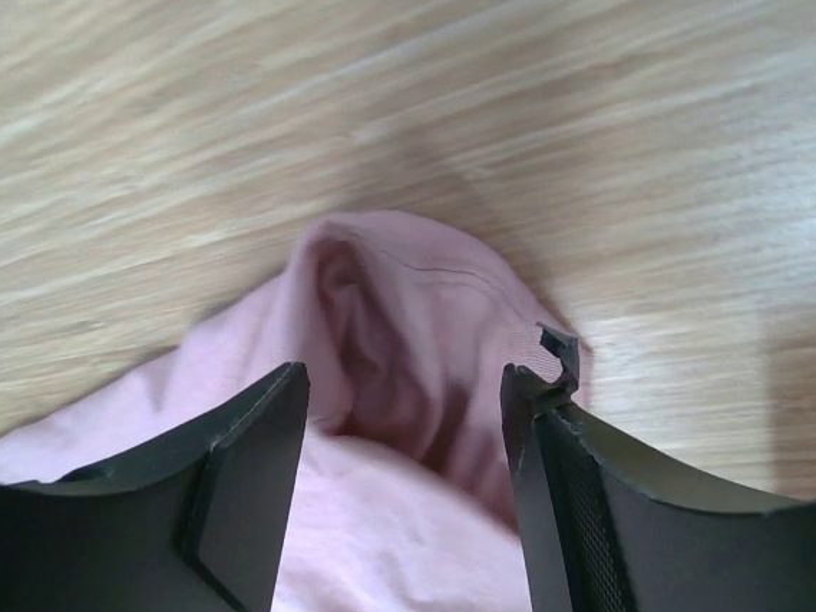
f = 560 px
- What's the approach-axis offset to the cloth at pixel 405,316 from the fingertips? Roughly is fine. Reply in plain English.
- Moving straight along its axis, the tool tip reaches the level of the cloth at pixel 405,316 after 0.04 m.
